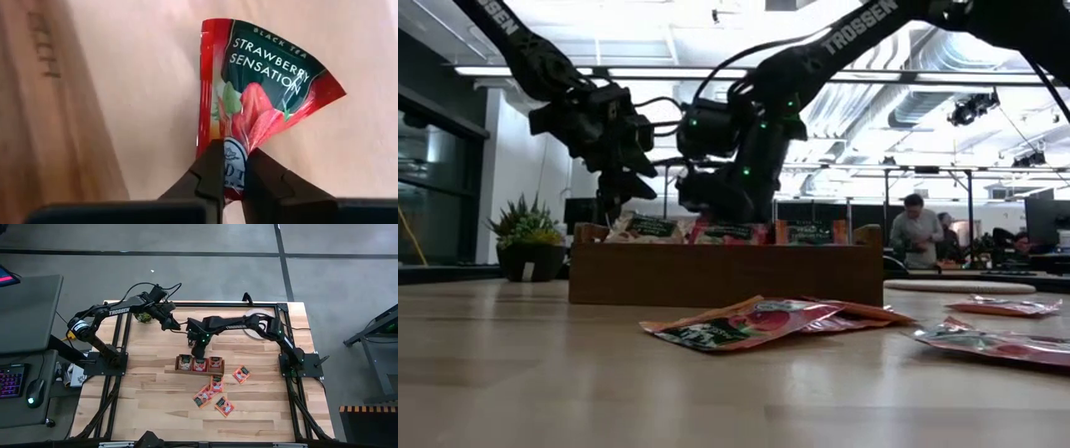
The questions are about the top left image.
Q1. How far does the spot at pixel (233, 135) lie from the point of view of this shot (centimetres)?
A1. 9 centimetres.

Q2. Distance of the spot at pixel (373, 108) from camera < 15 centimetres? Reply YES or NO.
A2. YES.

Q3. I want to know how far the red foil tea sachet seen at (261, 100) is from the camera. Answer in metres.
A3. 0.09 metres.

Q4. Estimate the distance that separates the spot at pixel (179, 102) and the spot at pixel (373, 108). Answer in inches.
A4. 3 inches.

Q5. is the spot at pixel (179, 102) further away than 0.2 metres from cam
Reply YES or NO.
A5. NO.

